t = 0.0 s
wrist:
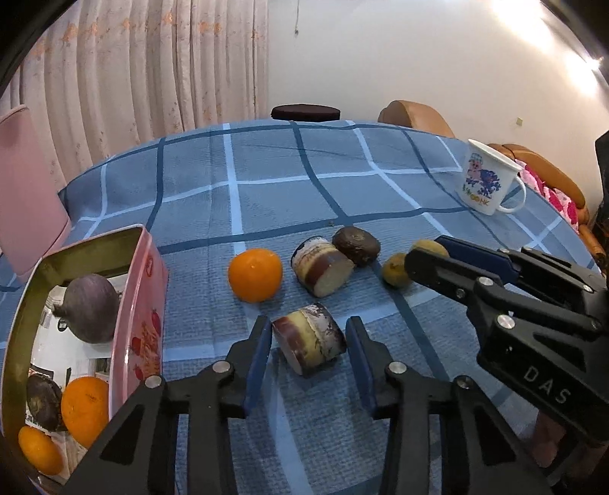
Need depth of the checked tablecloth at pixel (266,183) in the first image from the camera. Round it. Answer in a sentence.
Judging by eye, the checked tablecloth at pixel (266,183) in the first image is 0.28 meters from the camera.
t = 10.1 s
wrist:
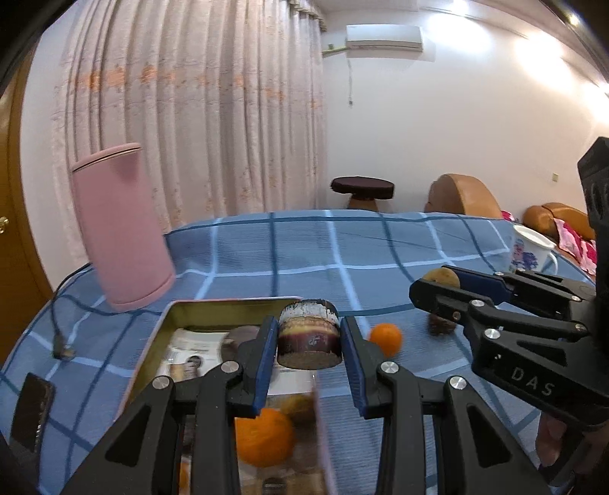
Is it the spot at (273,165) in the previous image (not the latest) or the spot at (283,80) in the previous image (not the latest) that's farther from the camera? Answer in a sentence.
Of the spot at (273,165) in the previous image (not the latest) and the spot at (283,80) in the previous image (not the latest), the more distant from the viewpoint is the spot at (283,80) in the previous image (not the latest).
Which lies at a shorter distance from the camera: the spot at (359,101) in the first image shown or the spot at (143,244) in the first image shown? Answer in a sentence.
Of the spot at (359,101) in the first image shown and the spot at (143,244) in the first image shown, the camera is closer to the spot at (143,244) in the first image shown.
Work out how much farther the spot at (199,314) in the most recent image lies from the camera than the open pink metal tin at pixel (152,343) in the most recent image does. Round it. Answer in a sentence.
From the camera, the spot at (199,314) in the most recent image is more distant than the open pink metal tin at pixel (152,343) in the most recent image by 0.06 meters.
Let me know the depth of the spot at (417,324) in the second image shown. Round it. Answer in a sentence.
The camera sees the spot at (417,324) in the second image shown at a depth of 0.25 meters.
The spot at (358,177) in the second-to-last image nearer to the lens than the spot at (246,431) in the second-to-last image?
no
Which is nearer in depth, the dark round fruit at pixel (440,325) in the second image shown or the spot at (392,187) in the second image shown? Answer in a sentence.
Of the two, the dark round fruit at pixel (440,325) in the second image shown and the spot at (392,187) in the second image shown, the one nearest the camera is the dark round fruit at pixel (440,325) in the second image shown.
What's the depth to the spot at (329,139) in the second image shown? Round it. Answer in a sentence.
Measured from the camera, the spot at (329,139) in the second image shown is 2.37 meters away.
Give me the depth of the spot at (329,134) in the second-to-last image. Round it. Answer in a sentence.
The distance between the lens and the spot at (329,134) in the second-to-last image is 0.33 meters.
